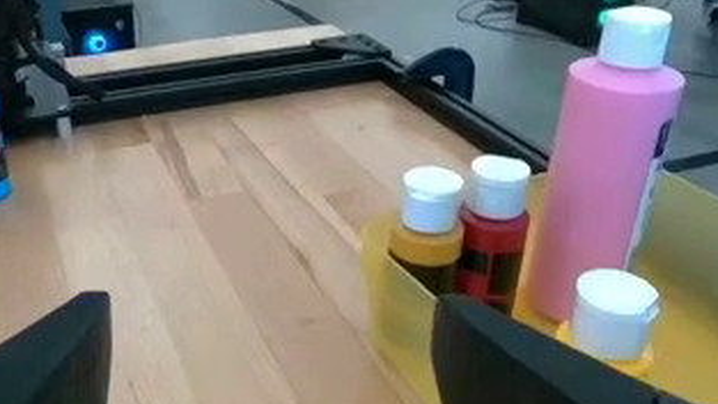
Taking the surface at column 168, row 391 as the reference, the surface at column 668, row 159 is farther away by 222.0 cm.
The distance separating the surface at column 47, row 340 and the surface at column 420, row 281 is roughly 29.0 cm.
The straight-line distance between the surface at column 436, row 40 and the surface at column 620, row 189 is 323.6 cm.
Of the surface at column 278, row 115 and the surface at column 420, row 281, the more distant from the viewpoint is the surface at column 278, row 115.
Looking at the surface at column 620, row 189 and the surface at column 47, row 340, what sits nearer the lens is the surface at column 47, row 340.
Relative to the camera, the surface at column 436, row 40 sits at a depth of 353.0 cm.
